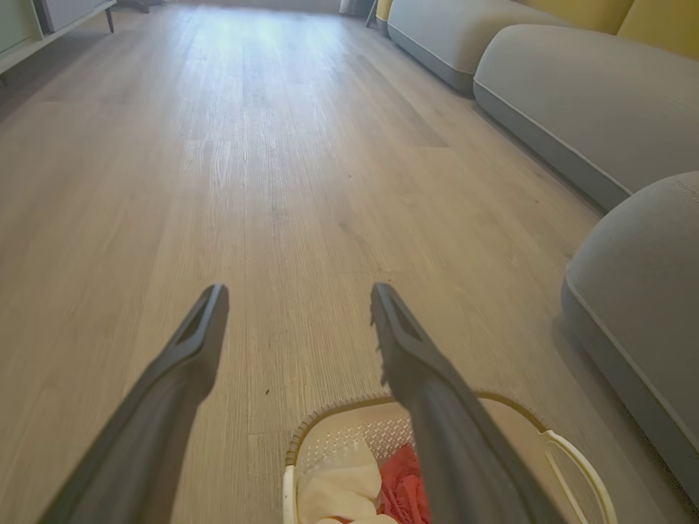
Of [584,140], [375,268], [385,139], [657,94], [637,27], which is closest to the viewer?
[375,268]

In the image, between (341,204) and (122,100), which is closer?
(341,204)

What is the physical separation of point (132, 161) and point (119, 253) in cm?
39.3

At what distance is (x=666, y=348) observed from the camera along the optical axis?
20.01 inches

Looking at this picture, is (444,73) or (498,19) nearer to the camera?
(498,19)

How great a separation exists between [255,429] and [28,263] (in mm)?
580

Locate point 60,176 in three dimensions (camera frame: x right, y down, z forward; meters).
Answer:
(-0.771, -0.228, 0.851)

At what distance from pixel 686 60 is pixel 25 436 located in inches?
73.44

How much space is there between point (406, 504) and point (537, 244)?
74.1 centimetres

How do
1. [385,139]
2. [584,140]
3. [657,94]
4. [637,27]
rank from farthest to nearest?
1. [637,27]
2. [385,139]
3. [584,140]
4. [657,94]

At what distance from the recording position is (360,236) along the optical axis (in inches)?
33.99

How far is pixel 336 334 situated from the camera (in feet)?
2.128

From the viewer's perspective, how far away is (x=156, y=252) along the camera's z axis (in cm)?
71.9

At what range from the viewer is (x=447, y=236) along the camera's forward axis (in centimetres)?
91.4

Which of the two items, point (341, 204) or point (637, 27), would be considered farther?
point (637, 27)

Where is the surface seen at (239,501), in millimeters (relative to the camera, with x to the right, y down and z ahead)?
(-139, 305, 442)

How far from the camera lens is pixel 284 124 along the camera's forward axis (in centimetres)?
126.3

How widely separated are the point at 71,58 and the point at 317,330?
188.0 centimetres

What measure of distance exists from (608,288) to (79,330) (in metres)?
0.865

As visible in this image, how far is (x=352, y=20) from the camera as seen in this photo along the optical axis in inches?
113.49

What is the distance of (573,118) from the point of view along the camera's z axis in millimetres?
1125

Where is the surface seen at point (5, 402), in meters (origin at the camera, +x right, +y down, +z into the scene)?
(-0.505, 0.210, 0.461)

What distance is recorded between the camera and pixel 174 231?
2.536ft
